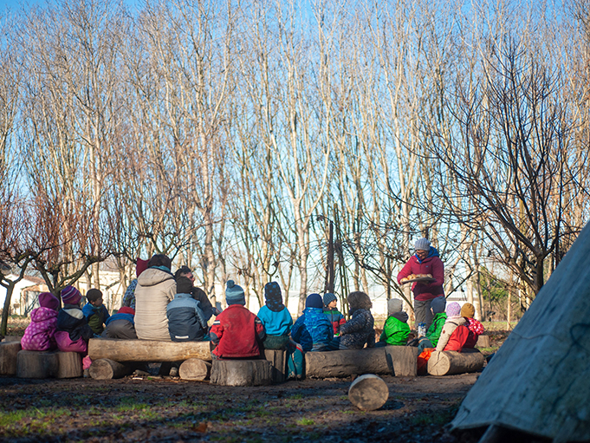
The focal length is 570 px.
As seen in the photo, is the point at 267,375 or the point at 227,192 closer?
the point at 267,375

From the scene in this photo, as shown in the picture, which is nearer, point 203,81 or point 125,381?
point 125,381

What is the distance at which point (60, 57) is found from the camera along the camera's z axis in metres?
25.5

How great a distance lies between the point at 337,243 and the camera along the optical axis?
15.6 meters

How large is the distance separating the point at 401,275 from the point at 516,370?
6.59 m

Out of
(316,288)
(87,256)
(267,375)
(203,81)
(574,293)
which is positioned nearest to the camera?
(574,293)

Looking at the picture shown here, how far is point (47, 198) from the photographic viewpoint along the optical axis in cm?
1621

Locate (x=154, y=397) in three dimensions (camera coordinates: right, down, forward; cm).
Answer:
(-153, 192, 627)

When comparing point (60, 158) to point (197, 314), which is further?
point (60, 158)

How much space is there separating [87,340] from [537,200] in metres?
7.47

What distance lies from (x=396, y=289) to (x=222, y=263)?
40.4ft

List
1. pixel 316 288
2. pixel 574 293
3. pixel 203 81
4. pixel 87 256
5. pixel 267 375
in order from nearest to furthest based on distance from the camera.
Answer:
pixel 574 293 < pixel 267 375 < pixel 87 256 < pixel 203 81 < pixel 316 288

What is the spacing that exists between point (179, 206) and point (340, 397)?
17655mm

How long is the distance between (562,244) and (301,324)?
6303 mm

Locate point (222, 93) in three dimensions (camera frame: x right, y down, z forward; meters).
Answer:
(-3.11, -5.48, 24.55)

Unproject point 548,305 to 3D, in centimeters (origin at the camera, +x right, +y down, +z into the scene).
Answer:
(182, 60, 410)

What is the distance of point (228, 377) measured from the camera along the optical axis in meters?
7.32

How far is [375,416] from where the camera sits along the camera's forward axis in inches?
200

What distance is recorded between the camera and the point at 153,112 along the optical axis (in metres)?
25.1

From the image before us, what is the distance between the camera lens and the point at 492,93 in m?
9.74

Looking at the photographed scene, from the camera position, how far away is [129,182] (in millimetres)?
23646

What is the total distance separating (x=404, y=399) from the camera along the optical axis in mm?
6096

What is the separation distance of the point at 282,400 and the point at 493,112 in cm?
598
